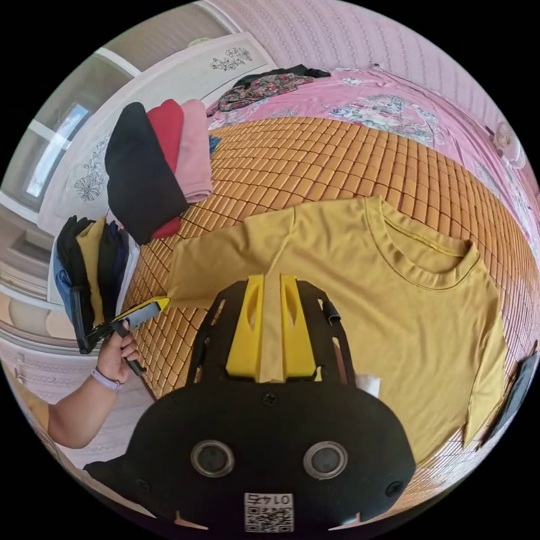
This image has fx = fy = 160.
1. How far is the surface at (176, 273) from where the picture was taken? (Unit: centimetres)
About 28.8 cm
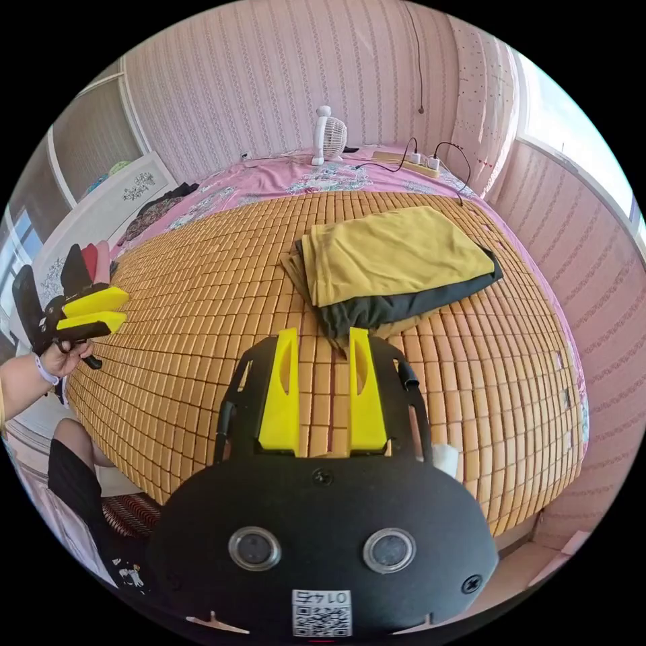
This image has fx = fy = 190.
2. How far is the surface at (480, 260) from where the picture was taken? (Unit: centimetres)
About 24.0 cm
